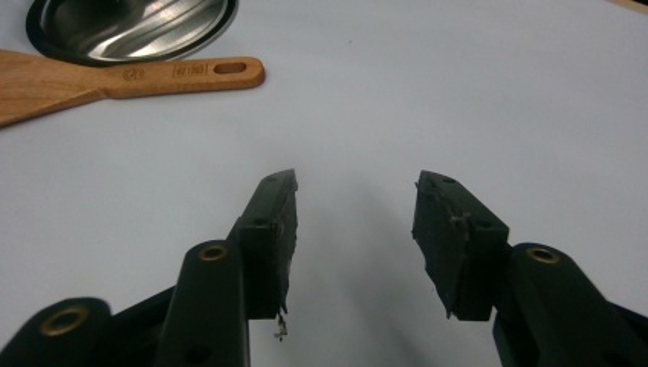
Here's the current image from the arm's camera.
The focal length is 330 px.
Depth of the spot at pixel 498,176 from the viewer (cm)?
I'd estimate 18.3 centimeters.

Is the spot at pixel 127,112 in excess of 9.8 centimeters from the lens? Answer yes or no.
Yes

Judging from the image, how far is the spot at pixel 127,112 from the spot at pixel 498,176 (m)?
About 0.218 meters.

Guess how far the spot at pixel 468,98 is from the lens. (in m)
0.213 meters, roughly.

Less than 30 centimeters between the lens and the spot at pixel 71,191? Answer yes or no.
Yes

